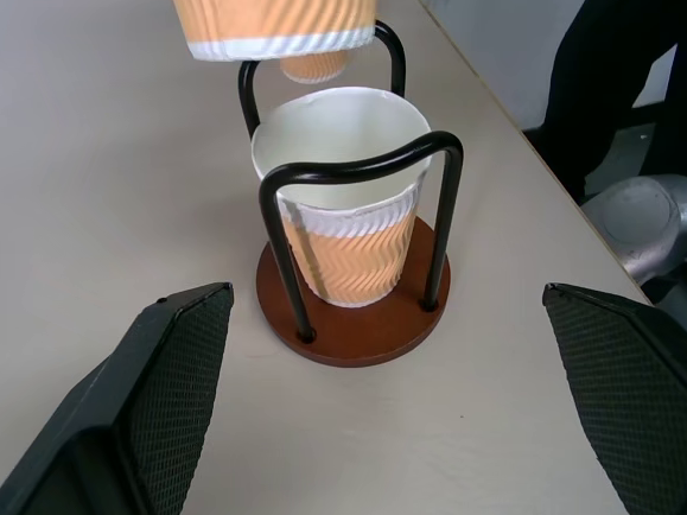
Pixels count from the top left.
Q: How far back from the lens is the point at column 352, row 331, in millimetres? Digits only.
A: 234
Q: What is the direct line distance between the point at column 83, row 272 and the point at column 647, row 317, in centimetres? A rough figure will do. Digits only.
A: 29
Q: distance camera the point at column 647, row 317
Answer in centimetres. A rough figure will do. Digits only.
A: 8
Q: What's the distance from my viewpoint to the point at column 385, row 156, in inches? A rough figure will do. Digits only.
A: 6
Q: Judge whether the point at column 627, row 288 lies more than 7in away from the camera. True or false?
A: true
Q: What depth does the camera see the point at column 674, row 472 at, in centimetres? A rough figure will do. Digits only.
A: 7
